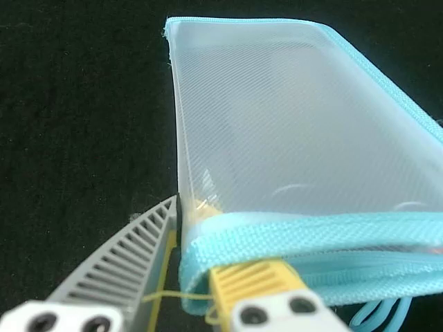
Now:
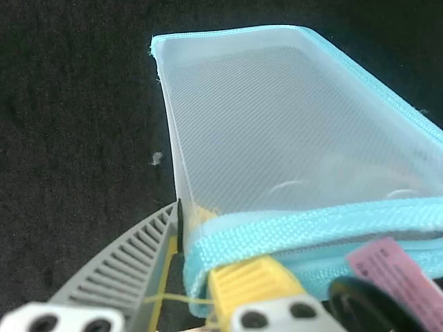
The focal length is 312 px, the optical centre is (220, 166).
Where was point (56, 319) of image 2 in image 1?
on the gripper
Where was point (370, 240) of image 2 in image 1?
moved
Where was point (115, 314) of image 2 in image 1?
on the gripper
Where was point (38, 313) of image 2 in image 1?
on the gripper
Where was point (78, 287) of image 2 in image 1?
on the gripper
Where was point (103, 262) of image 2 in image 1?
on the gripper
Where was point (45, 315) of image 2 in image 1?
on the gripper
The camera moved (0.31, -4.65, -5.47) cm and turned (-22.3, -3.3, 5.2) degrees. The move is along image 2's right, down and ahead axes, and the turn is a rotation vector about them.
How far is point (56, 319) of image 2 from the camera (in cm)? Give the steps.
Same point in image 1: it moves with the camera, so can't triangulate
Estimated depth ≈ 7.1 cm
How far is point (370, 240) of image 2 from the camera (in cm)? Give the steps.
Same point in image 1: it moved, so can't triangulate
Estimated depth ≈ 11.6 cm
